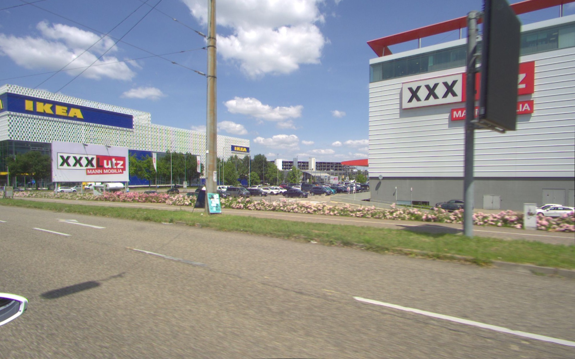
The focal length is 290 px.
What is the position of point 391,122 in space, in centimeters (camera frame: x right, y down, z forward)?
(1887, -1095, 5346)

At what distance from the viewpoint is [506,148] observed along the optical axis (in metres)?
44.2

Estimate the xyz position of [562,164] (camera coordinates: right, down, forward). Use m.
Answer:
(38.11, -2.79, 40.80)

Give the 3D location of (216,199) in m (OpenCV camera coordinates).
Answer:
(-3.12, 0.61, 12.87)

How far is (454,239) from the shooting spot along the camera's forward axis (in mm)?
7431

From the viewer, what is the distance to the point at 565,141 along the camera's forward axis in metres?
40.6

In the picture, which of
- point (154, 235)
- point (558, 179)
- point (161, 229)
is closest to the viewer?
point (154, 235)

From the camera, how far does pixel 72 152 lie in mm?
32889

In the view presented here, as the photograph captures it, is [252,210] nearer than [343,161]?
Yes

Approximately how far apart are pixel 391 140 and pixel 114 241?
171ft

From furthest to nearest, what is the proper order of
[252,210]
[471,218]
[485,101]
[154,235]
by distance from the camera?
[252,210] → [154,235] → [471,218] → [485,101]

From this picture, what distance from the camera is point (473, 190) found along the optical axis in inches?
289

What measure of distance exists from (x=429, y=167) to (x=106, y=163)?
4845cm

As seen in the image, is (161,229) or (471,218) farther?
(161,229)

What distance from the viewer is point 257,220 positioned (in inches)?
432

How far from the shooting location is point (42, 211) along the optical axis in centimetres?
1672

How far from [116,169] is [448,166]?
49324 mm

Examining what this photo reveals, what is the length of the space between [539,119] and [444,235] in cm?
4770

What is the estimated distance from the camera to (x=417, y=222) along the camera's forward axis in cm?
1137

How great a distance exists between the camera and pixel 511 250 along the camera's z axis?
6.34 meters

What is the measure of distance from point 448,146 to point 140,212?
4866cm

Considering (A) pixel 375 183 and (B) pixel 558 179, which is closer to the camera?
(B) pixel 558 179

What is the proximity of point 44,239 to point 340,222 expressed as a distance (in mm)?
9216
